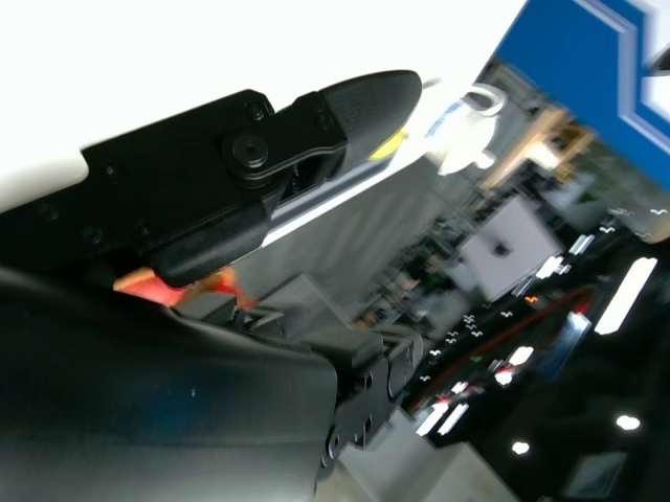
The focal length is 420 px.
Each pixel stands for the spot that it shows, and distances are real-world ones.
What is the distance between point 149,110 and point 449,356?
483.3 cm

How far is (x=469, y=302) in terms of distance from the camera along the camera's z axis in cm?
450.8

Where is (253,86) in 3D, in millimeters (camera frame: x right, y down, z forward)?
(-64, -128, 315)

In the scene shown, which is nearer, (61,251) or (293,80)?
(61,251)

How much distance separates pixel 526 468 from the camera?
10.032ft

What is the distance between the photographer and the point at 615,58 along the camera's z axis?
98.2 centimetres

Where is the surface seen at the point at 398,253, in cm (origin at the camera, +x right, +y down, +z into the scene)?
(68.1, -0.2, 467.6)

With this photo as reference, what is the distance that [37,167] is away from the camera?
0.235 meters

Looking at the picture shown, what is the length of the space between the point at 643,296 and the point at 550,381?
110.9 cm

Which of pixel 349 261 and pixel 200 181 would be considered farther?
pixel 349 261

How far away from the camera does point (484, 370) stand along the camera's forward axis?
4.236 m

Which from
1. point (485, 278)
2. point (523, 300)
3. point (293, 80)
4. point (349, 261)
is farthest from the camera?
point (523, 300)

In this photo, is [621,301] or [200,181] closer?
[200,181]

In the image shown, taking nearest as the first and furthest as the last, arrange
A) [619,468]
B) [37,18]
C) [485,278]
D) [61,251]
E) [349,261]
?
[61,251], [37,18], [485,278], [619,468], [349,261]

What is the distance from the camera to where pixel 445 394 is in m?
4.354

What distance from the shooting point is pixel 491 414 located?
12.369 feet

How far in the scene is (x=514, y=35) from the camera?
113.0 centimetres

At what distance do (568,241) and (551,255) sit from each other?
363.3cm

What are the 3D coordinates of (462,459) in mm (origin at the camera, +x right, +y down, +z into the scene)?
(776, 1288, 2559)

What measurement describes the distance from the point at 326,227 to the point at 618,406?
96.65 inches

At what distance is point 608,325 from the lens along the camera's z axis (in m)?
3.603

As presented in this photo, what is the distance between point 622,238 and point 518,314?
1325mm

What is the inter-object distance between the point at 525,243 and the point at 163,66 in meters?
1.592
